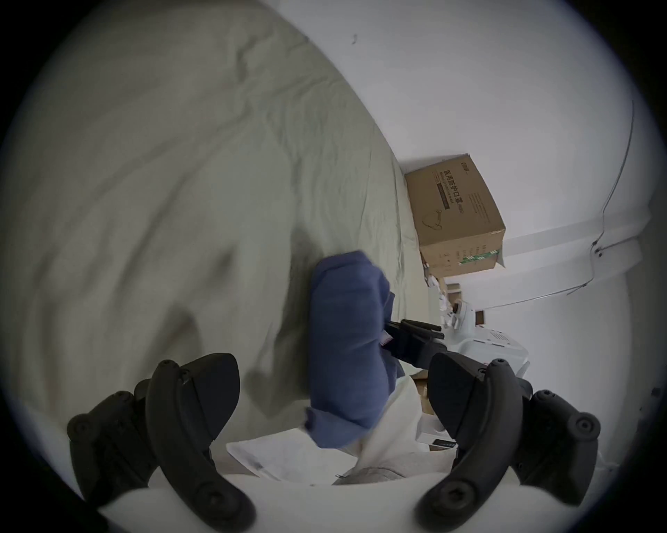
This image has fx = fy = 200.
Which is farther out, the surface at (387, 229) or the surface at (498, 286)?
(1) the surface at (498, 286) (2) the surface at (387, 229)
(1) the surface at (498, 286)
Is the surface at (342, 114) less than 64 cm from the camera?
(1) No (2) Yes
(2) Yes
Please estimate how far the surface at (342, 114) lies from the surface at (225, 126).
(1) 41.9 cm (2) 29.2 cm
(1) 41.9 cm
